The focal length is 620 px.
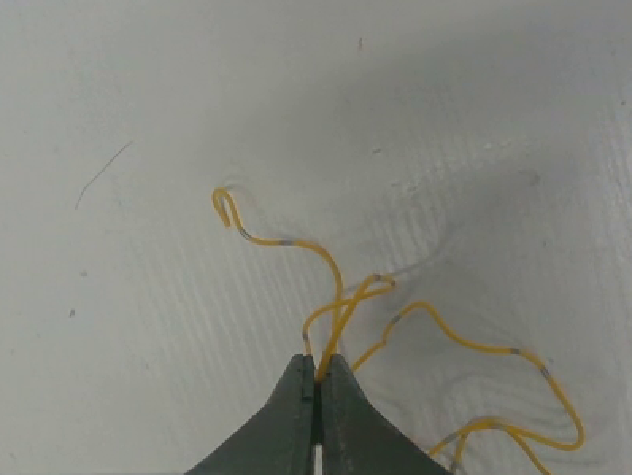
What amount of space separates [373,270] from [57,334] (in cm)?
12.4

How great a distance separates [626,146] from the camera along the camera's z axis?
15.8 centimetres

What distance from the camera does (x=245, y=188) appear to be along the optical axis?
196mm

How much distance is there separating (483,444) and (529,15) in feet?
0.390

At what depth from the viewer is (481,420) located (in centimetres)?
17.7

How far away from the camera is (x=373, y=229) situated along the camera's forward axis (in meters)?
0.183

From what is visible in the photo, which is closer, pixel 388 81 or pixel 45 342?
pixel 388 81

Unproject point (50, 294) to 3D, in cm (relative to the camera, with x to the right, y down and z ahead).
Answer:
(-9.8, 2.1, 22.8)

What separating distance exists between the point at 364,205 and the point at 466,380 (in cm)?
5.9

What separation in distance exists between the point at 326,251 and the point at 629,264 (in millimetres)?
84

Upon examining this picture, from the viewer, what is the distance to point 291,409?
0.343 ft

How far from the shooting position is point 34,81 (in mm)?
220

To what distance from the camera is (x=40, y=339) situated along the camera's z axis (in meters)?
0.232

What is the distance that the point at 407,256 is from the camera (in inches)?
7.11

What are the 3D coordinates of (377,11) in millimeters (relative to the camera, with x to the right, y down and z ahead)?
(17, -62, 178)

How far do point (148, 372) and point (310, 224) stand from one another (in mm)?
81

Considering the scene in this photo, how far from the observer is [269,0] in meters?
0.188

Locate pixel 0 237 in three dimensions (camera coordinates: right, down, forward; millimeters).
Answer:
(-118, 0, 233)

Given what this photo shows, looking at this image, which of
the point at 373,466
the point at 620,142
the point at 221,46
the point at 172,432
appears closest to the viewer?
the point at 373,466

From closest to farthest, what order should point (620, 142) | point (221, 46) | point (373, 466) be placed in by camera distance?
point (373, 466) → point (620, 142) → point (221, 46)

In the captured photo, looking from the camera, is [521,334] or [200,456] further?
[200,456]

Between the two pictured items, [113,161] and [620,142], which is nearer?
[620,142]

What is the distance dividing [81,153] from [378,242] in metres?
0.108
